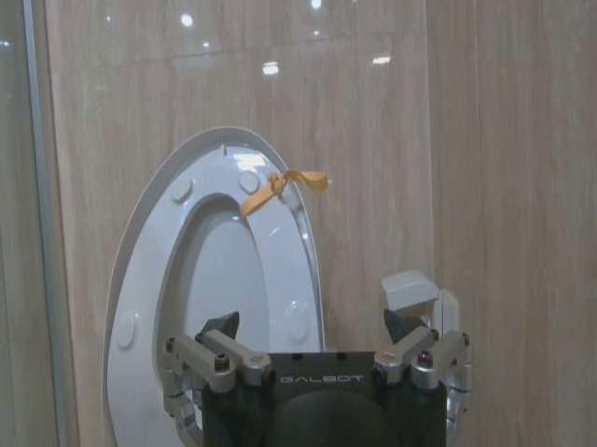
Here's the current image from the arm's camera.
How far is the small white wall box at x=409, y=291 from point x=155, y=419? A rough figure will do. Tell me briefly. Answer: Approximately 52 centimetres.
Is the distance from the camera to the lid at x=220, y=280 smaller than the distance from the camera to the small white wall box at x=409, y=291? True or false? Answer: true
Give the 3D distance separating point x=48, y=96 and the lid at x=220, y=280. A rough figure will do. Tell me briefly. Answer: 73 centimetres
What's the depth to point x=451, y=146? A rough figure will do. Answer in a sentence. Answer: It's about 65 centimetres away.
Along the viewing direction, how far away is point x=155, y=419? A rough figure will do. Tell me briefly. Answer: Close to 50 centimetres.
